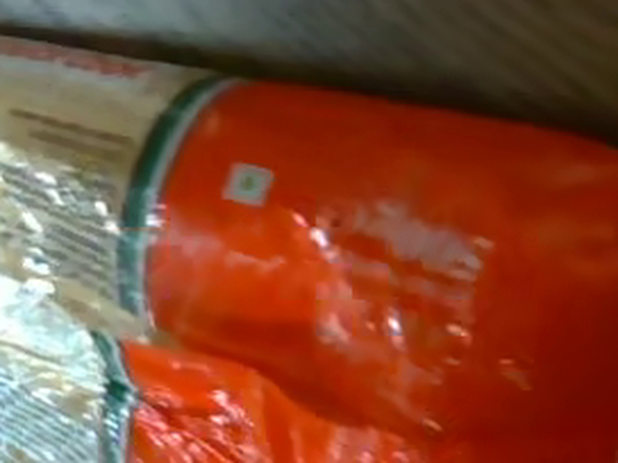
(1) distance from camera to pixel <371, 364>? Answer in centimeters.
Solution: 7.9 cm
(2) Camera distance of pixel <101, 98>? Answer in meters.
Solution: 0.106 m
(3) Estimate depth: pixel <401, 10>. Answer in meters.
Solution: 0.099 m
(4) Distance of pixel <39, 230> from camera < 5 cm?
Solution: no
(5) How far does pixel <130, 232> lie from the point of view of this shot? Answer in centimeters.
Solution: 9.7 cm
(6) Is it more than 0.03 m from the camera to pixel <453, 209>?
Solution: yes
